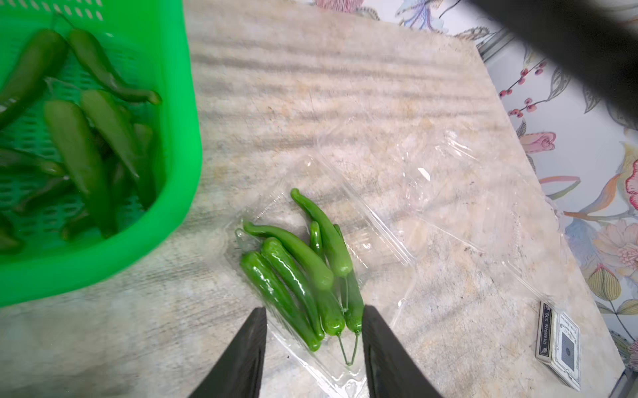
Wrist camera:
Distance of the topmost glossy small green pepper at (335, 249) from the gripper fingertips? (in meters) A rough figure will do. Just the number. 0.14
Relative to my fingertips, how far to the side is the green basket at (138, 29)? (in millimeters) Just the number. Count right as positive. -178
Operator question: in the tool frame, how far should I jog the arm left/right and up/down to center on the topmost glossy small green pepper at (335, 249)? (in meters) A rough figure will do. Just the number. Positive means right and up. (0.02, -0.06)
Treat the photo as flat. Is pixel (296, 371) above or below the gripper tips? below
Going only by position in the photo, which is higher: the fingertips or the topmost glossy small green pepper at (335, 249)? the topmost glossy small green pepper at (335, 249)
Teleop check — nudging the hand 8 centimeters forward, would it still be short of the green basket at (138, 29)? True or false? true
